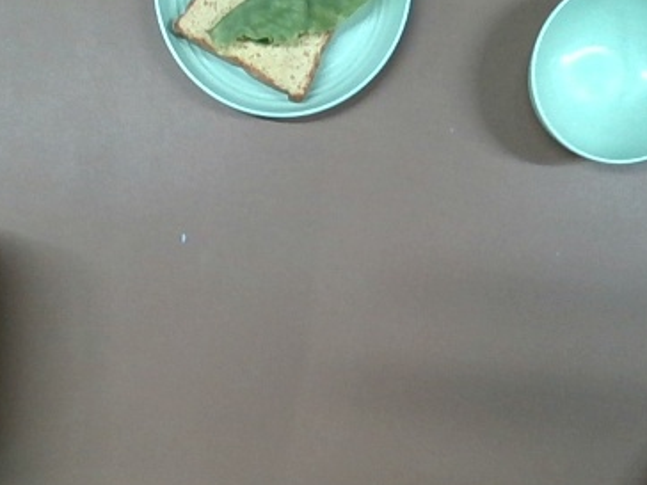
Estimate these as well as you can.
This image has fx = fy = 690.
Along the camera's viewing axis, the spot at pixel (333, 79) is 56 centimetres out.
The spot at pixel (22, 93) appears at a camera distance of 56 centimetres.
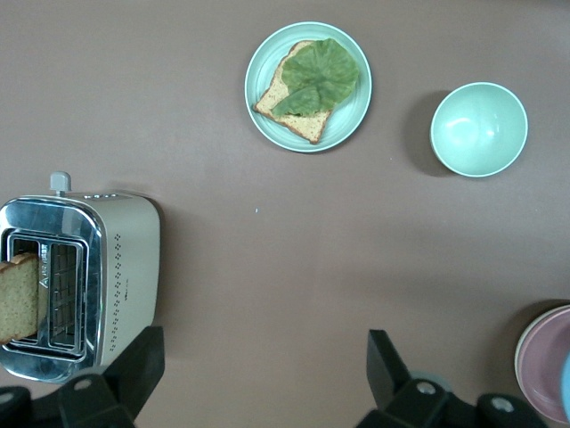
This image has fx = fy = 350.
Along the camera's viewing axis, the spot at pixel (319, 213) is 58 centimetres out.
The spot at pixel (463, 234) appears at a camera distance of 56 centimetres.
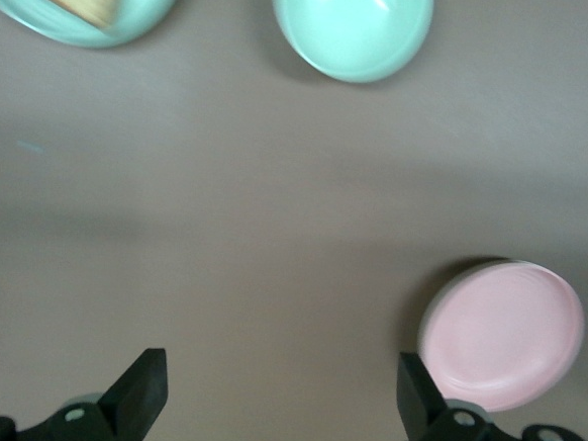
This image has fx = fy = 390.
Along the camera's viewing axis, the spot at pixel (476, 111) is 42 centimetres out.
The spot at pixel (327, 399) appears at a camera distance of 50 centimetres.
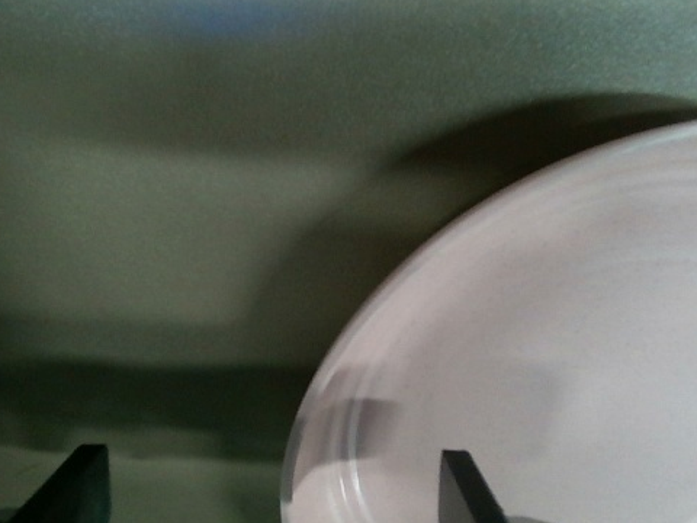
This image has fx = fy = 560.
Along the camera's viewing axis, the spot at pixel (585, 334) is 16 centimetres out.
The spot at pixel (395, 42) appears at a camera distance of 12 centimetres.
